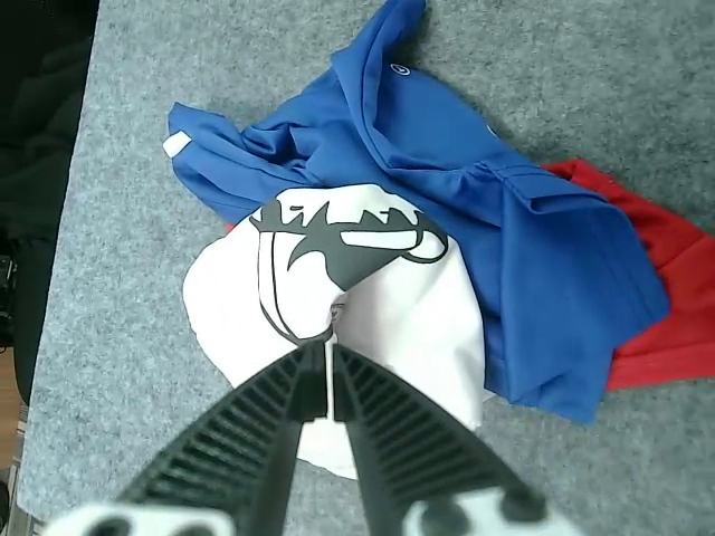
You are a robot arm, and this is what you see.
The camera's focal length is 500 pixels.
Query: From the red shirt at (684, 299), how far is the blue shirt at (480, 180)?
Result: Approx. 11.4 centimeters
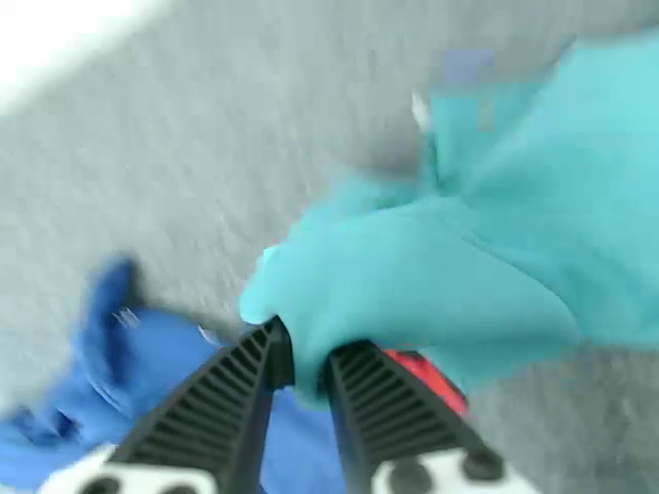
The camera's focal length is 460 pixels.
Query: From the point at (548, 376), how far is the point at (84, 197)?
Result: Approx. 37.7 centimeters
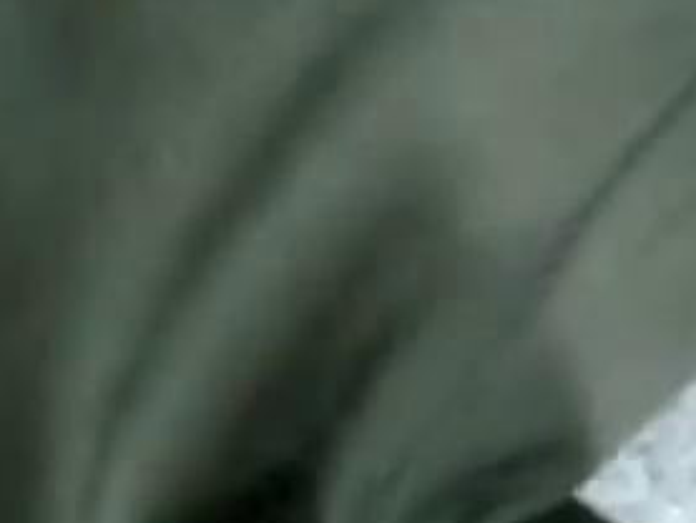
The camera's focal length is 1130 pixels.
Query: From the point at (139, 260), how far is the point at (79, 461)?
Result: Approx. 2.4 centimeters
